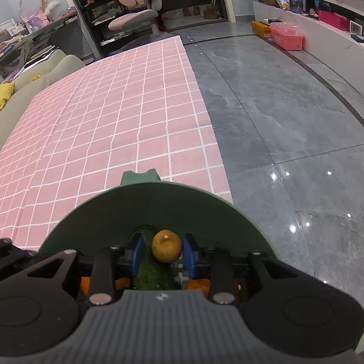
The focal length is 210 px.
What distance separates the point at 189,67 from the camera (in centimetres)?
44.2

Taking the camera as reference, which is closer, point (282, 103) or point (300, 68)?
point (282, 103)

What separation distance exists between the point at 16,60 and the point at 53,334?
2.184m

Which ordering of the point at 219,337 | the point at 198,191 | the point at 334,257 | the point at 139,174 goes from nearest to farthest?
1. the point at 219,337
2. the point at 198,191
3. the point at 139,174
4. the point at 334,257

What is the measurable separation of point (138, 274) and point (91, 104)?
17.12 inches

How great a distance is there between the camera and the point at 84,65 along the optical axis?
4.080ft

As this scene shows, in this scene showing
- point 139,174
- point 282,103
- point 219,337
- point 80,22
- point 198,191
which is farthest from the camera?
point 80,22

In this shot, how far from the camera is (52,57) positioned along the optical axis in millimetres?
1015

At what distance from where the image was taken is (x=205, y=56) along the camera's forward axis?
4.638 feet

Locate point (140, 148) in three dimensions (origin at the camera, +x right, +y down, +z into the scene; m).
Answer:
(-0.062, -0.051, 0.308)

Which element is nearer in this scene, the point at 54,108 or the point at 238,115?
the point at 54,108

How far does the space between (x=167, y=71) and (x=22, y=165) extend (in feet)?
1.346

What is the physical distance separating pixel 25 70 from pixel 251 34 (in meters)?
1.997

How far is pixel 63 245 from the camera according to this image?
156 millimetres

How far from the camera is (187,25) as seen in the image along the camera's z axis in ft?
7.161

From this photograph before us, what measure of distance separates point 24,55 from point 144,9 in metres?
1.238

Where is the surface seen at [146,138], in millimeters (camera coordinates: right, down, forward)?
(-54, -68, 318)

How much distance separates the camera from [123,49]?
1765 millimetres

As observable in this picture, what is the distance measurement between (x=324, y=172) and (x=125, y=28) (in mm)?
1846

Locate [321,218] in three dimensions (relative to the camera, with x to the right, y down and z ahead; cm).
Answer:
(46.1, 11.5, 57.2)

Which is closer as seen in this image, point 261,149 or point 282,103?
point 261,149

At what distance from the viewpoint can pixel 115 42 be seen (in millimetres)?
1990

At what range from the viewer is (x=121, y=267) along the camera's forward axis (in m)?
0.093
